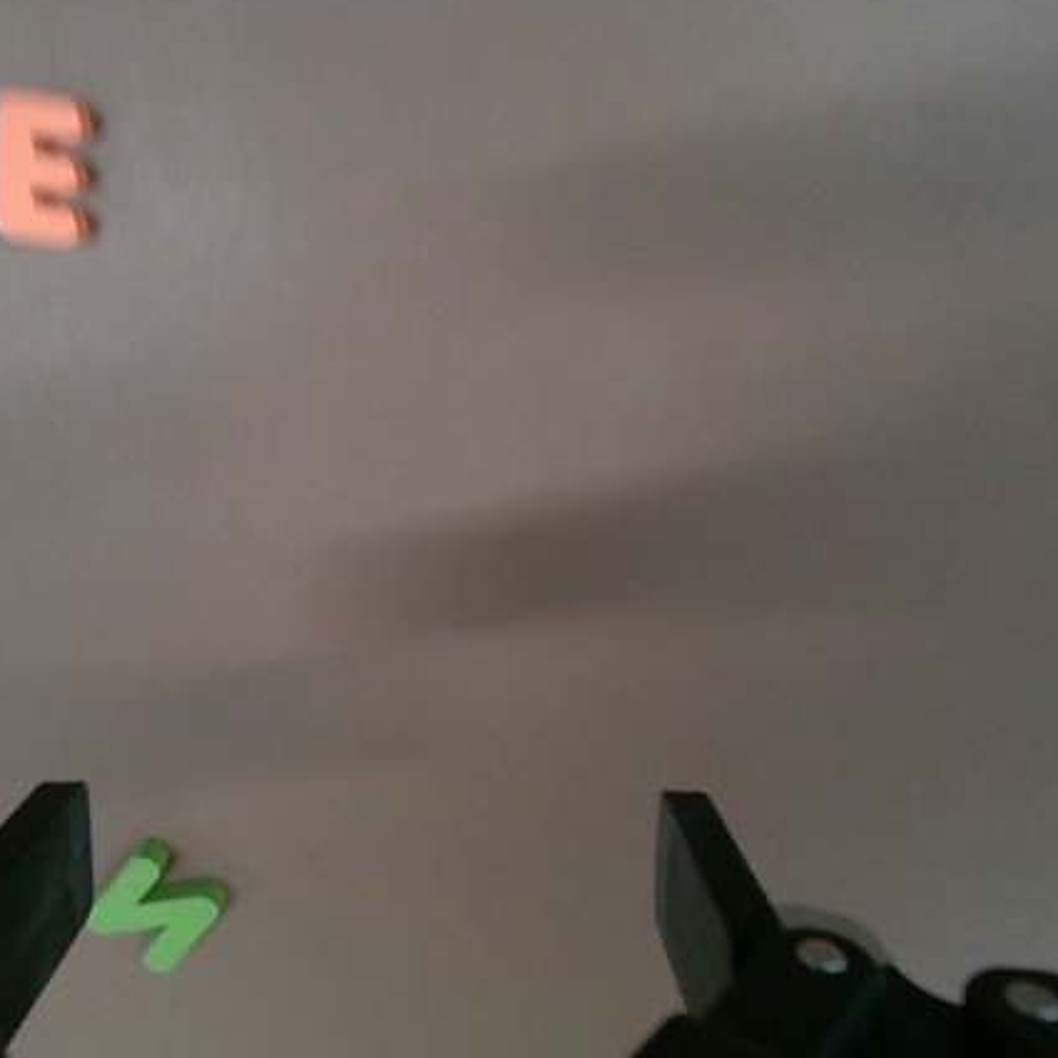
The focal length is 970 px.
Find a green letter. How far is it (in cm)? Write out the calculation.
Position in the image: (160, 907)
Edge pixels: (114, 876), (201, 937)
Size in pixels = √((201 - 114)² + (937 - 876)²) = 106 px
Real size ≈ 3.1 cm
Distance from the camera = focal length × real size / size in pixels = 970 × 3.1 / 106 = 28.4 cm
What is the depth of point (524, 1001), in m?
0.287
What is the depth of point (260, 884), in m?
0.279
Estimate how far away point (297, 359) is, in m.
0.237
